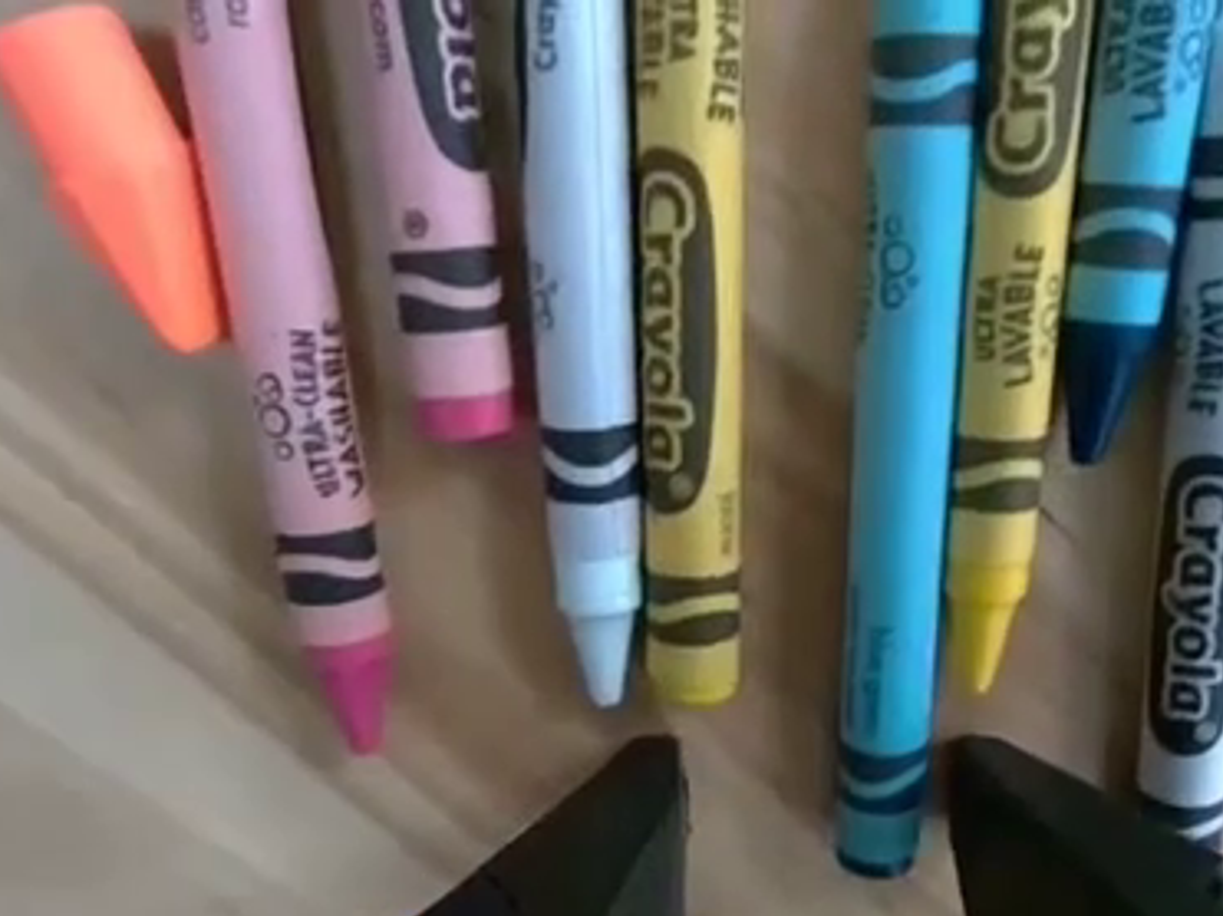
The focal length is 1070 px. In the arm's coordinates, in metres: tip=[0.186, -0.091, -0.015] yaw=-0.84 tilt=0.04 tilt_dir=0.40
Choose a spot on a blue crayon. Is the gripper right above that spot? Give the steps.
Blue crayon: at (894, 380)
Where the gripper would land: (838, 772)
Gap right in the image ≈ 0.003 m
Gap up in the image ≈ 0.040 m
Image right, in the arm's axes = (cos(yaw), sin(yaw)) = (cos(-0.84), sin(-0.84)) = (0.667, -0.745)
Image up, in the arm's axes = (-sin(yaw), cos(yaw)) = (0.745, 0.667)
Move = gap right × image right + gap up × image up = 0.003 × (0.667, -0.745) + 0.040 × (0.745, 0.667) = (0.032, 0.024) m
Goal = tip + move = (0.186, -0.091) + (0.032, 0.024) = (0.218, -0.067) m
Distance to move = √(0.032² + 0.024²) = 0.040 m
Lined up (within 0.02 m)? 0.040 ≥ 0.02, so no
